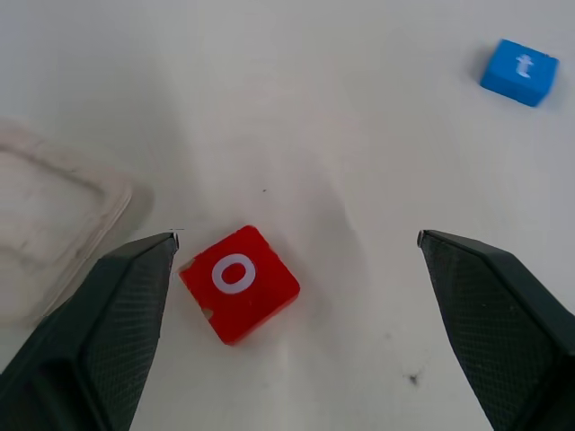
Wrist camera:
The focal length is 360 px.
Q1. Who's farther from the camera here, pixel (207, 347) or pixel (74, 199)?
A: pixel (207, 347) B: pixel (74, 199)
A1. B

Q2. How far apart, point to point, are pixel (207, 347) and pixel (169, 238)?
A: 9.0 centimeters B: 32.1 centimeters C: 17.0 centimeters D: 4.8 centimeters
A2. D

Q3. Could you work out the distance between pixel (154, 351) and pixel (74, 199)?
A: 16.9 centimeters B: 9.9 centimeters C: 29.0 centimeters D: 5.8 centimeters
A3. B

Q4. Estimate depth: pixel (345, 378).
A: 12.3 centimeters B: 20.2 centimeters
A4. A

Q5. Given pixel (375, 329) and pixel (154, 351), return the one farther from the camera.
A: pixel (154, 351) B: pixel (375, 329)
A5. B

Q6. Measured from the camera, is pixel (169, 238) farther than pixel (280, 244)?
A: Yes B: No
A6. B

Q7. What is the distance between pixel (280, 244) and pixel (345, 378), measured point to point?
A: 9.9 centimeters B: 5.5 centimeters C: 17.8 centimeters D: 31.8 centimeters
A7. B

